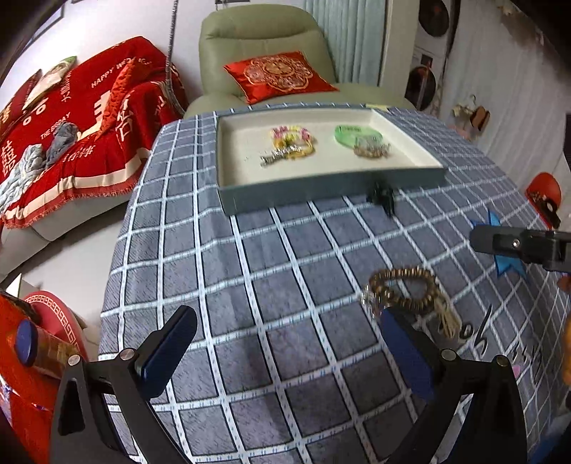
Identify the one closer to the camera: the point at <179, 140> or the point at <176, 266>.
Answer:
the point at <176, 266>
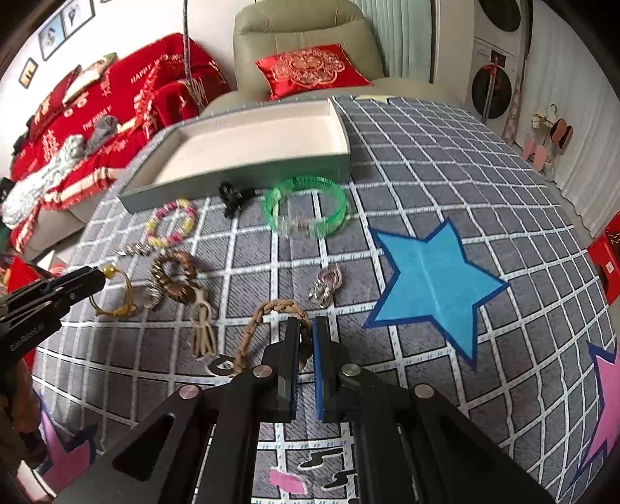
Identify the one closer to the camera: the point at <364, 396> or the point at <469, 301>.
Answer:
the point at <364, 396>
